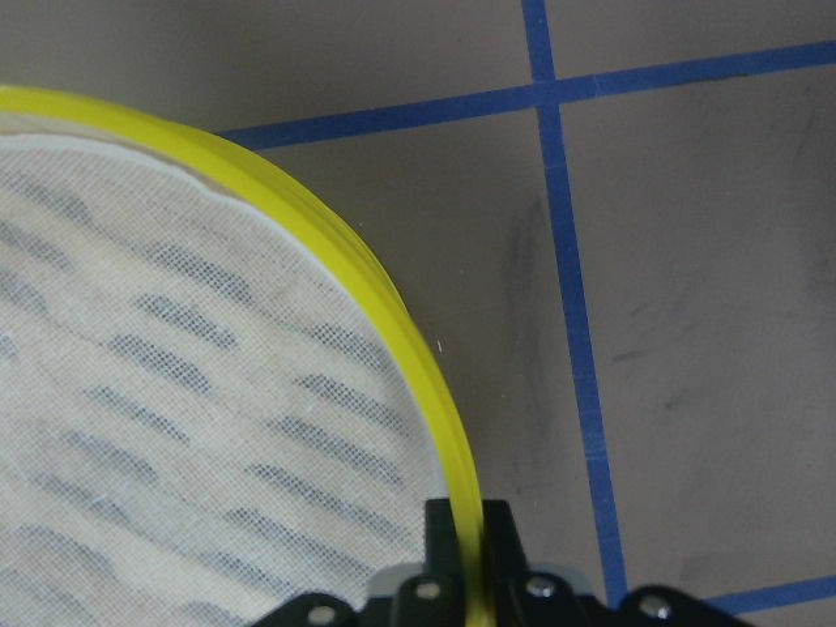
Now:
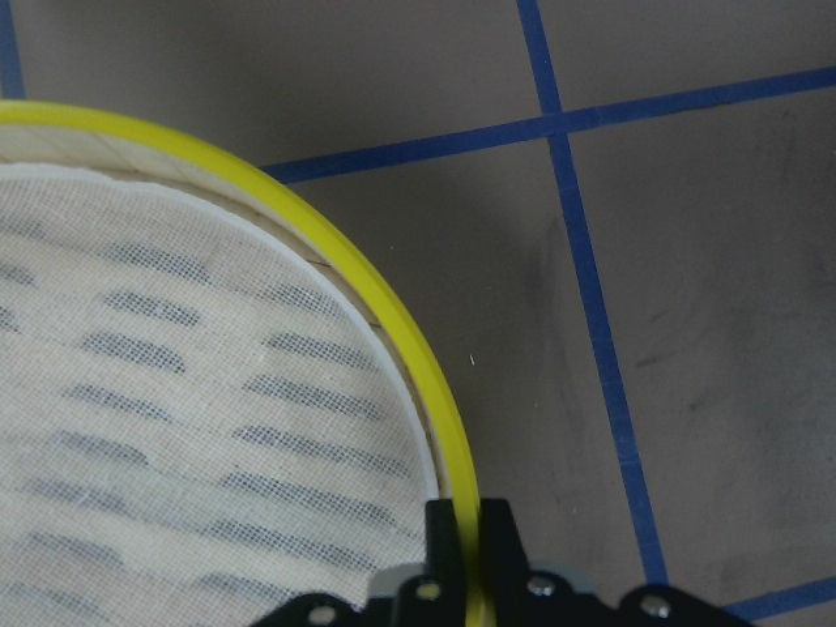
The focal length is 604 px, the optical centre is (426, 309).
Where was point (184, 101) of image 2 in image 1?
[144, 55]
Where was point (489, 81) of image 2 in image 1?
[476, 42]
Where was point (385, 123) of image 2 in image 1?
[360, 86]
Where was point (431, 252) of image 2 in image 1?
[403, 231]
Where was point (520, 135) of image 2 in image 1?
[506, 104]
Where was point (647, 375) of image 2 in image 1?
[623, 370]
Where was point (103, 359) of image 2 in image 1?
[52, 337]
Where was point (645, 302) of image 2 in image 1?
[629, 293]
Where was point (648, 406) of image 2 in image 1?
[621, 402]
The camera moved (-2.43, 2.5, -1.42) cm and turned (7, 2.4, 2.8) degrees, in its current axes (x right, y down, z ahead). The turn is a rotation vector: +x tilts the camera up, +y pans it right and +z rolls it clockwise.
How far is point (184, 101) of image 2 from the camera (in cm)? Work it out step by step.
Match in image 1: (144, 55)
Lens distortion: small
Corrected for the turn = (144, 55) rotated by (-7, -2.4, -2.8) degrees = (115, 148)
Parallax in x = 115 - 184 = -69 px
Pixels from centre = 115 - 426 = -311 px
Depth = (focal length * move right - pixels from centre * move ahead) / parallax = (604 * (-2.43) - (-311) * (-1.42)) / (-69) = (-1467.72 - 441.62) / (-69) = -1909.34 / (-69) = 27.7 cm
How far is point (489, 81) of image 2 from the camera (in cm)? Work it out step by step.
Match in image 1: (476, 42)
Lens distortion: small
Corrected for the turn = (476, 42) rotated by (-7, -2.4, -2.8) degrees = (438, 125)
Parallax in x = 438 - 489 = -51 px
Pixels from centre = 438 - 426 = 12 px
Depth = (focal length * move right - pixels from centre * move ahead) / parallax = (604 * (-2.43) - 12 * (-1.42)) / (-51) = (-1467.72 - (-17.04)) / (-51) = -1450.68 / (-51) = 28.4 cm
